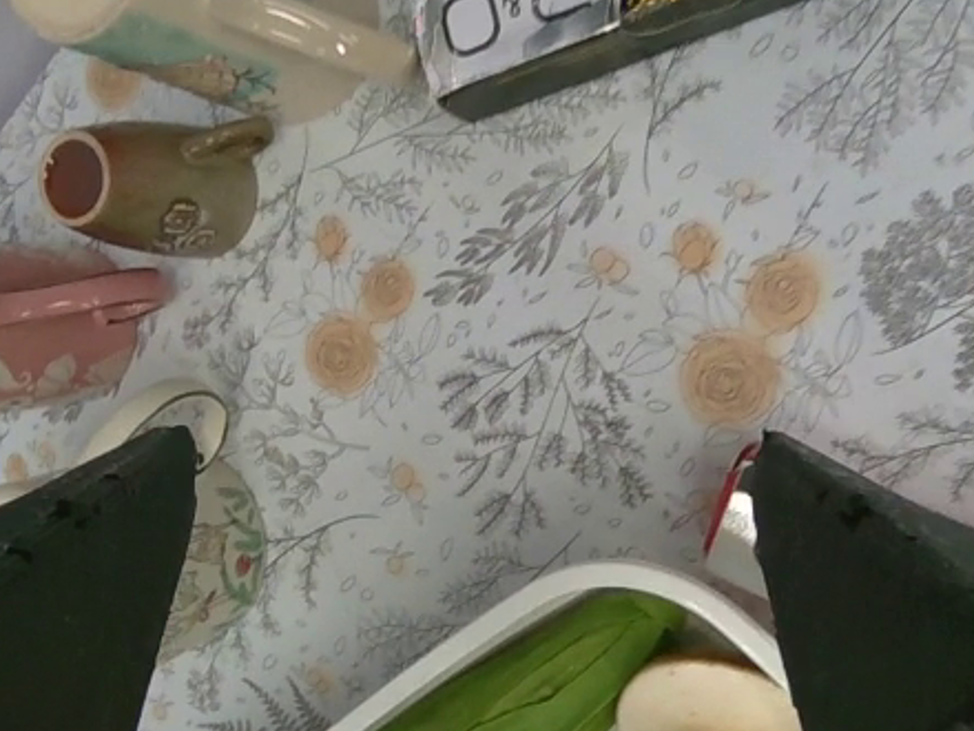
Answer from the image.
If this photo were flipped top-to-bottom, on which side would the brown mug appear, right or left?
left

With the camera held level facing north, which way from centre lies the brown mug, east or west?
west

